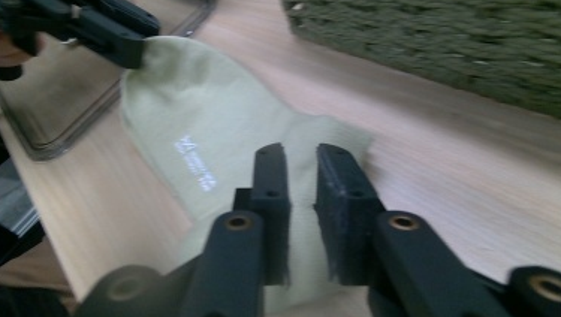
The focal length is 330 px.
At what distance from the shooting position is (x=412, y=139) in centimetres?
15.2

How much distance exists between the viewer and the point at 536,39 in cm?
11.8

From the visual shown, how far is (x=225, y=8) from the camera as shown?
270 millimetres

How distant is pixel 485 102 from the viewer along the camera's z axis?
0.492ft

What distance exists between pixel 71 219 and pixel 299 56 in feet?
0.581

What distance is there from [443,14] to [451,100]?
42 mm

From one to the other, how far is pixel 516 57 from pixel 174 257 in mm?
173

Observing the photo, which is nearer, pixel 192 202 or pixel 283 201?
pixel 283 201

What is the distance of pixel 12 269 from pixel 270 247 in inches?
14.07

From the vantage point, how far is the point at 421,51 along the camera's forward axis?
0.156 m

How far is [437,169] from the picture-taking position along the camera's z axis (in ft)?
0.464

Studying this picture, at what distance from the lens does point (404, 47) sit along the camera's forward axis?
0.160 metres

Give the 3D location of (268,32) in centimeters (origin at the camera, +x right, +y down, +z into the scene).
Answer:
(-0.9, -9.2, 23.2)

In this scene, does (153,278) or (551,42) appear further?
(551,42)

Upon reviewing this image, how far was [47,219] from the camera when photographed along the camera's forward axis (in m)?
0.205

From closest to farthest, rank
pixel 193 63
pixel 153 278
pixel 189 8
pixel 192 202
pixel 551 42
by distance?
pixel 153 278 < pixel 551 42 < pixel 192 202 < pixel 193 63 < pixel 189 8

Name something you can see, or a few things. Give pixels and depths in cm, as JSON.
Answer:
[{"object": "sock", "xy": [202, 97], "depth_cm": 20.5}]

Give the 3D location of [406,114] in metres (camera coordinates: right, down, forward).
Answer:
(0.062, -0.022, 0.160)
